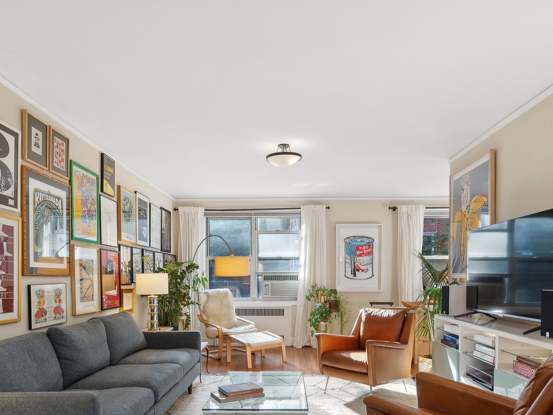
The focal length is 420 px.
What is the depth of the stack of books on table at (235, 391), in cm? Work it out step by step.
Opposite edges: (210, 395), (262, 388)
Real size ≈ 37.8 cm
Size in the image = sqrt((262 - 210)^2 + (395 - 388)^2) = 52 px
Depth = focal length * real size / size in the image = 420 * 37.8 / 52 = 305.3 cm
